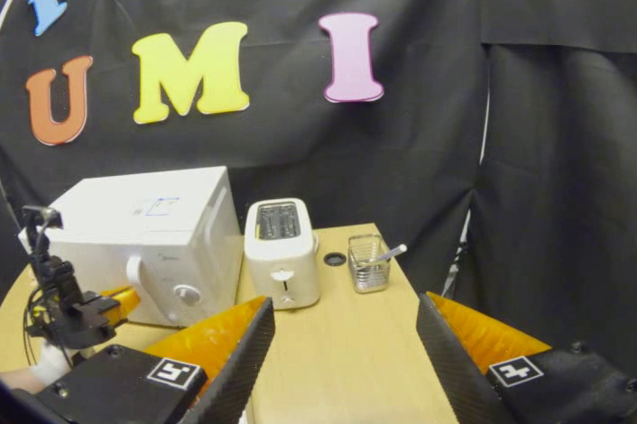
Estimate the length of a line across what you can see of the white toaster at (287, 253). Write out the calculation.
True span ~ 12.5 cm
Opposite edges: (245, 255), (315, 253)
Span in the image = sqrt((315 - 245)**2 + (255 - 253)**2) = 70 px
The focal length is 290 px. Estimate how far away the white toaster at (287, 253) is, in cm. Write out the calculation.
Depth = focal length * true span / span in the image = 290 * 12.5 / 70 = 51.8 cm
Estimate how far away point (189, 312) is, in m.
0.409
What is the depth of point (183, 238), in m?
0.362
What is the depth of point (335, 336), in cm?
46.2
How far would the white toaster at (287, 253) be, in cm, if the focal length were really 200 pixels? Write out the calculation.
Depth = focal length * true span / span in the image = 200 * 12.5 / 70 = 35.7 cm
